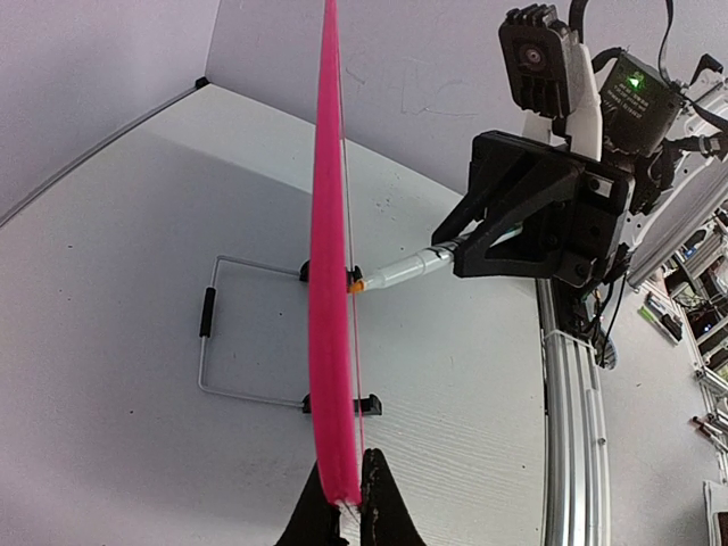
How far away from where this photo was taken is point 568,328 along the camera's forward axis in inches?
21.13

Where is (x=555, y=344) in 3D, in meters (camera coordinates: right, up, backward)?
(0.298, -0.116, -0.514)

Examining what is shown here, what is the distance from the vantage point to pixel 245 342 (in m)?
0.367

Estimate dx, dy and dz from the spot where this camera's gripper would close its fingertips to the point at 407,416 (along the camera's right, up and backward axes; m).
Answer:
(0.054, -0.103, -0.282)

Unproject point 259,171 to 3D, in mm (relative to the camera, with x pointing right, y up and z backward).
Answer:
(-140, 140, -550)

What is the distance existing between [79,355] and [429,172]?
0.669 metres

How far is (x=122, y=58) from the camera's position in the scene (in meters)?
0.456

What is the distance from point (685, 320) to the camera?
0.772 metres

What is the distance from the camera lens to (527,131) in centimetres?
21.6

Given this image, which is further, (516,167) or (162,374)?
(162,374)

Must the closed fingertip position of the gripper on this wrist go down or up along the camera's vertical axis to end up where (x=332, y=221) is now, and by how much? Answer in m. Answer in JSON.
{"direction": "up", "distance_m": 0.059}

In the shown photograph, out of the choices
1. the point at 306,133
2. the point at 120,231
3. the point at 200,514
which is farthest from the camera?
the point at 306,133

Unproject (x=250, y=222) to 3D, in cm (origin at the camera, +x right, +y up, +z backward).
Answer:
(-13.1, 5.5, -47.7)

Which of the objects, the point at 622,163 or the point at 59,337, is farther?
the point at 59,337

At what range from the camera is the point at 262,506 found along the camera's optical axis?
0.271m

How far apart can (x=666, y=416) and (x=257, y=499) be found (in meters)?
0.677

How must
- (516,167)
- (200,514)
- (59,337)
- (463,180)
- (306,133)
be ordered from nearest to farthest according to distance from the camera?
(516,167)
(200,514)
(59,337)
(306,133)
(463,180)

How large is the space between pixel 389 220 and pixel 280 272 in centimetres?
21.3

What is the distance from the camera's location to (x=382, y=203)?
605 millimetres

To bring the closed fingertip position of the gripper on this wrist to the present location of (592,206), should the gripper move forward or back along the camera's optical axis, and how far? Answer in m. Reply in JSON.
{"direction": "forward", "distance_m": 0.089}

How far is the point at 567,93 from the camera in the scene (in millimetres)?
157

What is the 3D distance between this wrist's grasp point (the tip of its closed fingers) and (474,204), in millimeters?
138

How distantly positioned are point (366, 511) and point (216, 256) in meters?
0.396

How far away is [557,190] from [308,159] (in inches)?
19.43

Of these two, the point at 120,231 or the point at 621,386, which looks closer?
the point at 120,231

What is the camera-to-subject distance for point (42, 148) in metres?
0.383

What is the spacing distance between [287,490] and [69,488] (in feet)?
0.608
